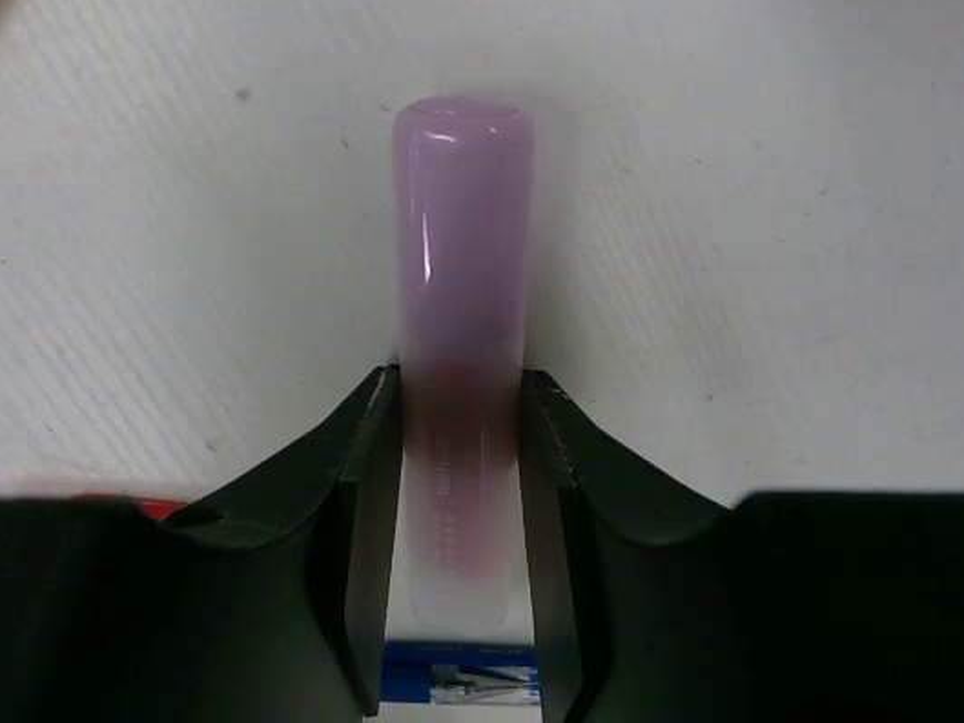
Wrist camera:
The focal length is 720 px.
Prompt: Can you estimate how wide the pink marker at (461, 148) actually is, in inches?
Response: 0.9 inches

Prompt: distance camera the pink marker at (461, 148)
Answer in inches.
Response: 4.6 inches

